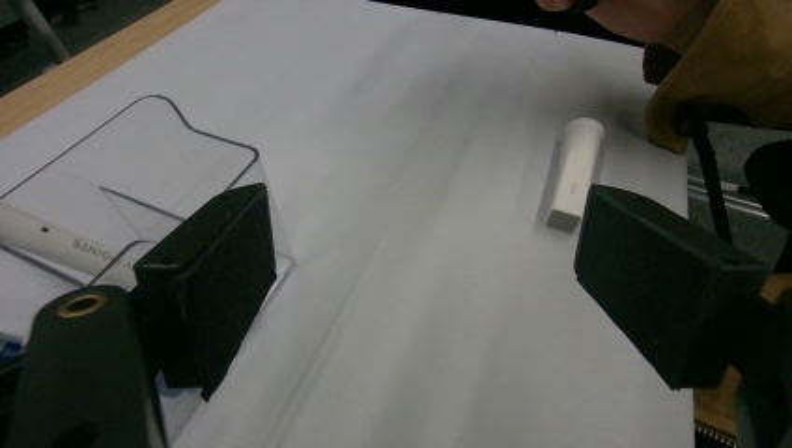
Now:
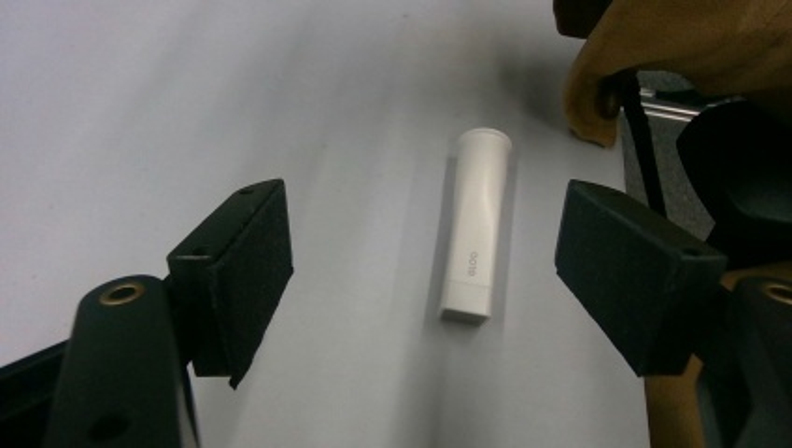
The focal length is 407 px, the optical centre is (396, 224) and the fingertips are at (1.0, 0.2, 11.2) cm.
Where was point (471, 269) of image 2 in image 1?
[572, 191]
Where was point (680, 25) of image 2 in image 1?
[730, 69]
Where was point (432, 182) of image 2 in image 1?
[544, 153]
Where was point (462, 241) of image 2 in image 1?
[566, 176]
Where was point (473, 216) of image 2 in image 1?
[576, 161]
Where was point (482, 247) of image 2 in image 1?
[581, 179]
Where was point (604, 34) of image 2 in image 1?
[679, 71]
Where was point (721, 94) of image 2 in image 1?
[766, 123]
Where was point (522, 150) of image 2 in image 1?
[610, 144]
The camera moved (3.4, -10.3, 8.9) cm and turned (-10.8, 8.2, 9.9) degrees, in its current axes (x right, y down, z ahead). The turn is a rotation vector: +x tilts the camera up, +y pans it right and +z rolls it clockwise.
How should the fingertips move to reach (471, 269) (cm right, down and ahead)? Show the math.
Match in image 1: (572, 191)
Lens distortion: small
Without the rotation = (572, 191) rotated by (10.8, -8.2, -9.9) degrees = (497, 90)
Shift in y = 90 - 269 = -179 px
Pixels from centre = 90 - 224 = -134 px
Depth = (focal length · move down - pixels from centre · move ahead) / shift = (407 · (-10.3) - (-134) · 8.9) / (-179) = (-4192.1 - (-1192.6)) / (-179) = -2999.5 / (-179) = 16.8 cm
Right of the camera = (x - centre x) · depth / focal length = (471 - 396) · 16.8 / 407 = 3.1 cm
Down from the camera = (y - centre y) · depth / focal length = (269 - 224) · 16.8 / 407 = 1.9 cm
Offset = (right, down, depth) - fingertips = (3.1, 1.9, 16.8) - (1.0, 0.2, 11.2) = (2.1, 1.7, 5.6) cm
Would the fingertips close on that exact spot? no
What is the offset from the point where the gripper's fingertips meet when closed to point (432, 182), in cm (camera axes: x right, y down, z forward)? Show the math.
Match in image 1: (544, 153)
Lens distortion: small
Without the rotation = (544, 153) rotated by (10.8, -8.2, -9.9) degrees = (466, 55)
Shift in y = 55 - 182 = -127 px
Pixels from centre = 55 - 224 = -169 px
Depth = (focal length · move down - pixels from centre · move ahead) / shift = (407 · (-10.3) - (-169) · 8.9) / (-127) = (-4192.1 - (-1504.1)) / (-127) = -2688 / (-127) = 21.2 cm
Right of the camera = (x - centre x) · depth / focal length = (432 - 396) · 21.2 / 407 = 1.9 cm
Down from the camera = (y - centre y) · depth / focal length = (182 - 224) · 21.2 / 407 = -2.2 cm
Offset = (right, down, depth) - fingertips = (1.9, -2.2, 21.2) - (1.0, 0.2, 11.2) = (0.9, -2.4, 10.0) cm
Would the fingertips close on that exact spot? no
